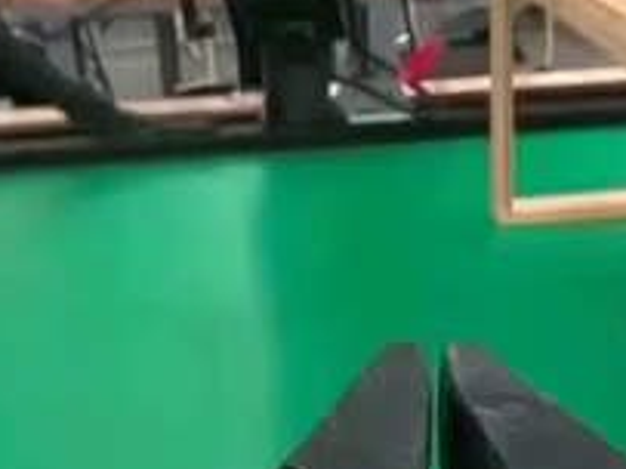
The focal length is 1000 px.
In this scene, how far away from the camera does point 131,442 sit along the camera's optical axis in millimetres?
413

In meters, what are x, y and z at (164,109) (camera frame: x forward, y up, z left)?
(0.818, 0.100, 0.118)

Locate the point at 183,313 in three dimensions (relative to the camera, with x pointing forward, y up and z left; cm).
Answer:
(52.0, -4.0, 6.5)

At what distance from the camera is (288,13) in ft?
2.30

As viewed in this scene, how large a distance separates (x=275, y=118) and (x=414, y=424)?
670 millimetres

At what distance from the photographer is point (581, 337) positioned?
46.4 cm

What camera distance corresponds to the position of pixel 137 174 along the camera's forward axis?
2.389 ft

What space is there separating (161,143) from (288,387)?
347 millimetres

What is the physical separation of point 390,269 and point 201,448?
0.18 meters

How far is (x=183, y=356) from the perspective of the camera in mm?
478

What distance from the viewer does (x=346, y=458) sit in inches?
3.08

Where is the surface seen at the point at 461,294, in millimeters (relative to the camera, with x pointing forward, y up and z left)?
(514, -31, -76)

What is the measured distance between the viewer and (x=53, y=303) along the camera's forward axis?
0.54m

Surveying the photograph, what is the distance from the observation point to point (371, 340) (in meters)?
0.48

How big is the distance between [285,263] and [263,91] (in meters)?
0.23

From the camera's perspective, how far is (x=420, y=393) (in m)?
0.09
